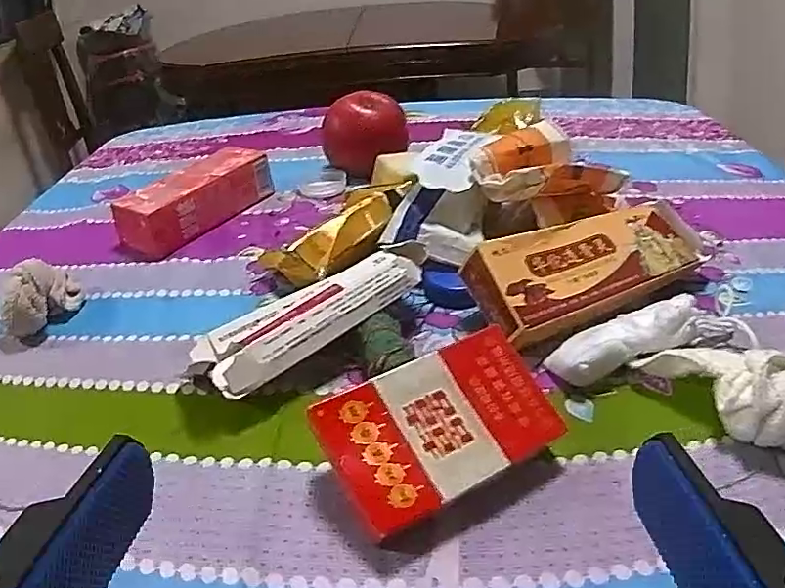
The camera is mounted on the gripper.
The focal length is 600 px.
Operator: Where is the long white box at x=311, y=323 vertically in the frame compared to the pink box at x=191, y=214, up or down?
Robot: down
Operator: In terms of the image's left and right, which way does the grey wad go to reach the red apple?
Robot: right
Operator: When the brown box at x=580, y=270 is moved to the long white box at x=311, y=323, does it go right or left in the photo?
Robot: left
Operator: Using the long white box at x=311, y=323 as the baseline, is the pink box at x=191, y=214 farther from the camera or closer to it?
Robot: farther
